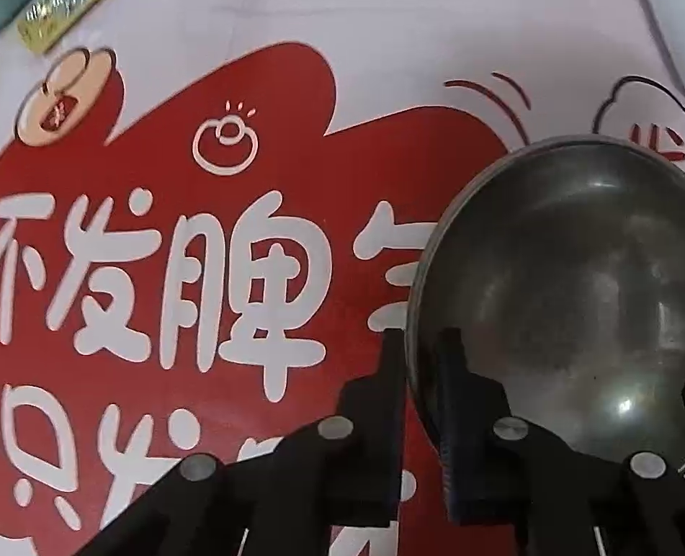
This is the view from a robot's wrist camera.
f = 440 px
What's the depth of pixel (290, 327) in this frame? Tell me briefly. The distance between the lens and pixel (290, 327) is 0.173 m.
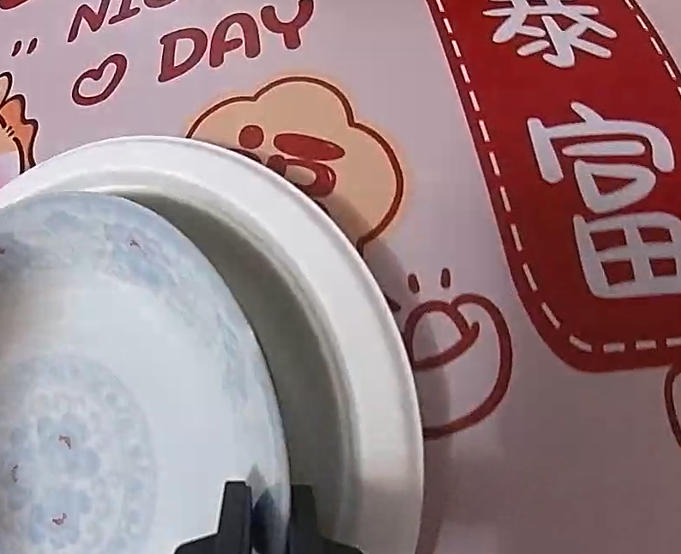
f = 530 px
What's the depth of pixel (447, 420) in this frame? Tell me briefly. The distance between the lens and pixel (447, 420) is 0.143 m.
